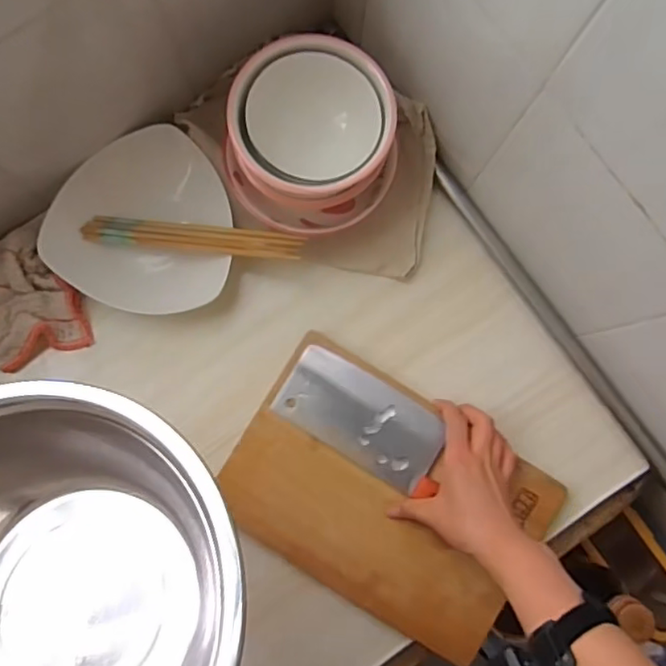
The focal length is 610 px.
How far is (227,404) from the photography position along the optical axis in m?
0.65

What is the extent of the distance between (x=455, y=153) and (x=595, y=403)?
0.30 m

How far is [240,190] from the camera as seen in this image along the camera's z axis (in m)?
0.62

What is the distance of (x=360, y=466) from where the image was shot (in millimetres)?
620

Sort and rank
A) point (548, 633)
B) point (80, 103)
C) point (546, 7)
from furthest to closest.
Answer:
point (80, 103) → point (548, 633) → point (546, 7)

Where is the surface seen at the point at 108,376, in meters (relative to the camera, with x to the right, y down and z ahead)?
(-0.240, 0.047, 0.654)

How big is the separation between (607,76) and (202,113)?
415mm

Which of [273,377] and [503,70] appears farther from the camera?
[273,377]

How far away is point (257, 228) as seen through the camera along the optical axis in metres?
0.64

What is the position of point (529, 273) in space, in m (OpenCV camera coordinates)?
(0.214, -0.064, 0.664)

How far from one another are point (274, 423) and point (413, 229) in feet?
0.83

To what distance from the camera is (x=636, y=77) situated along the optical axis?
0.37 meters

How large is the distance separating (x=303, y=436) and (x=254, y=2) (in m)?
0.43

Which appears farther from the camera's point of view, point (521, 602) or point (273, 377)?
point (273, 377)

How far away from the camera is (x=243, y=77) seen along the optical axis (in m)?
0.55

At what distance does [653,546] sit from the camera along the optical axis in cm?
76.1

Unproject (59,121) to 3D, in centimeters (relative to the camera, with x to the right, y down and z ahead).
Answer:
(-27.2, -21.0, 60.4)

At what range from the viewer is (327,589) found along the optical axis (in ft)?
2.05

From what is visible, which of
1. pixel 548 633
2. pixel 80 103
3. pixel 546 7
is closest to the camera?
pixel 546 7

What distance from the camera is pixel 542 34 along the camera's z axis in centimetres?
41.2

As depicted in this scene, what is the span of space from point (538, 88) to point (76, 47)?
1.348ft

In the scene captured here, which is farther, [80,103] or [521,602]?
[80,103]

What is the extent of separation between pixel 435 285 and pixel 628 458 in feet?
0.89
